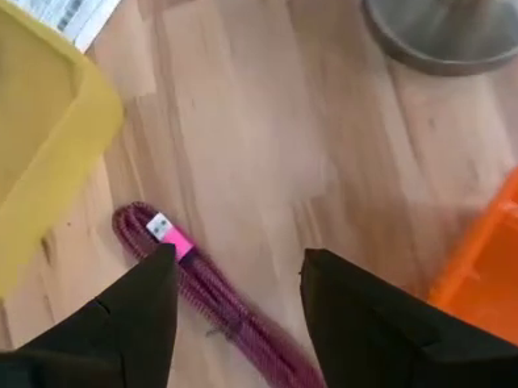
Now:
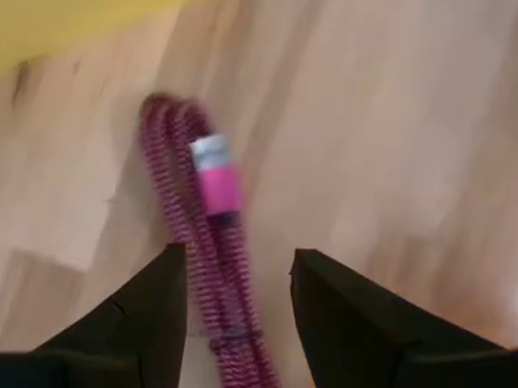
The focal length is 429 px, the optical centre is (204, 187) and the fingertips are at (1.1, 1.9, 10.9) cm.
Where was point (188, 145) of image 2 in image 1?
[146, 228]
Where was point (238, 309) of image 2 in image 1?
[228, 307]
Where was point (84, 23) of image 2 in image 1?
[57, 199]
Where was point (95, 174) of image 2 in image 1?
[110, 276]
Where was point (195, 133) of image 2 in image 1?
[146, 218]
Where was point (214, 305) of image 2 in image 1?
[211, 310]
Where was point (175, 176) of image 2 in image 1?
[148, 250]
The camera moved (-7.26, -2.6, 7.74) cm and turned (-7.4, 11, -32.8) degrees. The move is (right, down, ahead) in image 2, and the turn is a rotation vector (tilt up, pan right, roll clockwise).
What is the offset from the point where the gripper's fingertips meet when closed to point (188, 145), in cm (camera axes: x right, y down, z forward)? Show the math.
Same point in image 1: (146, 228)
Lens distortion: small
Corrected for the turn = (146, 228) rotated by (7.4, -11, 32.8) degrees = (65, 112)
Disparity in x = 65 - 188 = -123 px
Pixels from centre = 65 - 204 = -139 px
Depth = (focal length × move right - pixels from centre × move ahead) / disparity = (429 × (-7.26) - (-139) × 7.74) / (-123) = (-3114.54 - (-1075.86)) / (-123) = -2038.68 / (-123) = 16.6 cm
Right of the camera = (x - centre x) × depth / focal length = (188 - 204) × 16.6 / 429 = -0.6 cm
Down from the camera = (y - centre y) × depth / focal length = (145 - 187) × 16.6 / 429 = -1.6 cm
Offset = (right, down, depth) - fingertips = (-0.6, -1.6, 16.6) - (1.1, 1.9, 10.9) = (-1.7, -3.5, 5.7) cm
Between the fingers? no
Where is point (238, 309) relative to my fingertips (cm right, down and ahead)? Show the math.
Same point in image 1: (228, 307)
Lens distortion: small
Corrected for the turn = (228, 307) rotated by (7.4, -11, 32.8) degrees = (97, 225)
Disparity in x = 97 - 238 = -141 px
Pixels from centre = 97 - 204 = -107 px
Depth = (focal length × move right - pixels from centre × move ahead) / disparity = (429 × (-7.26) - (-107) × 7.74) / (-141) = (-3114.54 - (-828.18)) / (-141) = -2286.36 / (-141) = 16.2 cm
Right of the camera = (x - centre x) × depth / focal length = (238 - 204) × 16.2 / 429 = 1.3 cm
Down from the camera = (y - centre y) × depth / focal length = (309 - 187) × 16.2 / 429 = 4.6 cm
Offset = (right, down, depth) - fingertips = (1.3, 4.6, 16.2) - (1.1, 1.9, 10.9) = (0.2, 2.7, 5.3) cm
Between the fingers? no
